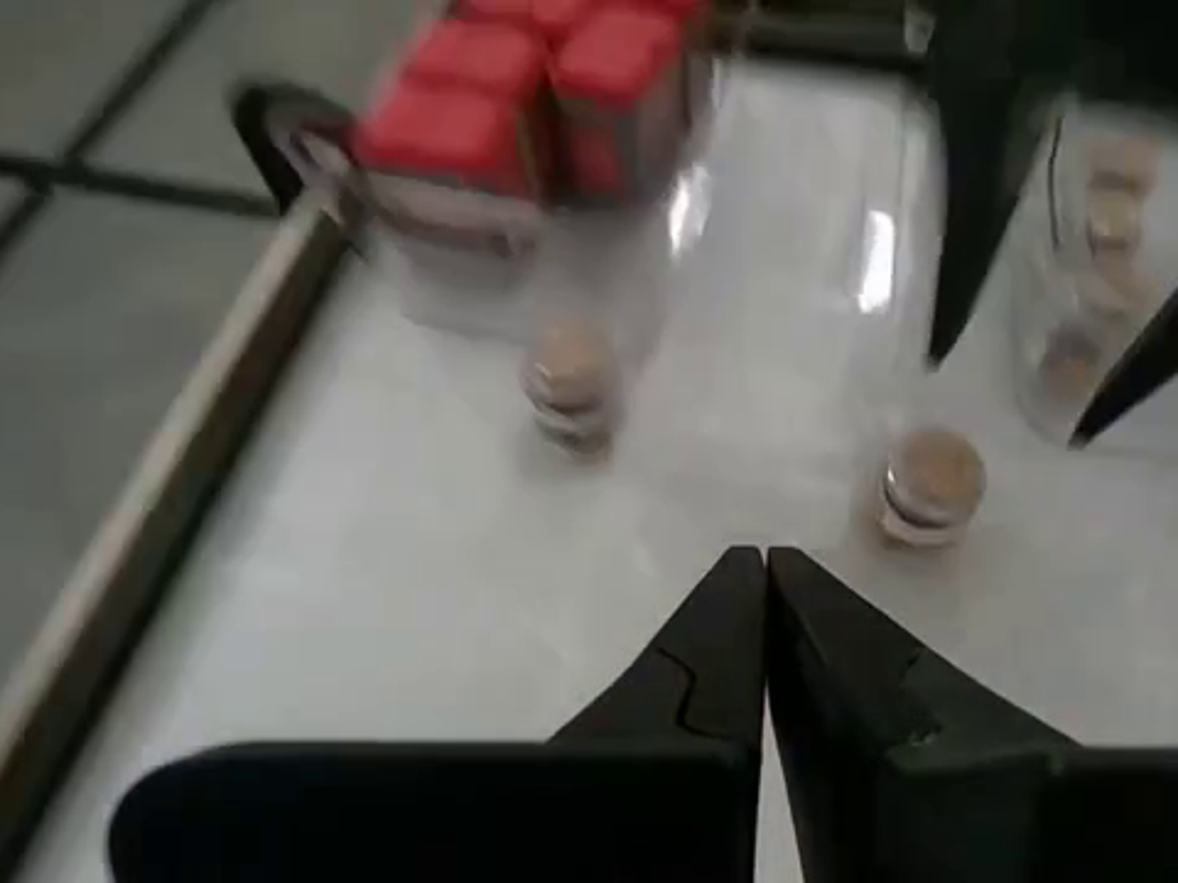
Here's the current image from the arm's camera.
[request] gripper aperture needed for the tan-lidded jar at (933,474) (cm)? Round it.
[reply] My estimate is 4 cm.
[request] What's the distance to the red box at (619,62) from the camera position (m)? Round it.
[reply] Estimated at 0.38 m.
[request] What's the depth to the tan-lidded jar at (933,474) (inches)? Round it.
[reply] Depth: 12 in.
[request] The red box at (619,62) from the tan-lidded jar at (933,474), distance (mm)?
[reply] Around 246 mm.
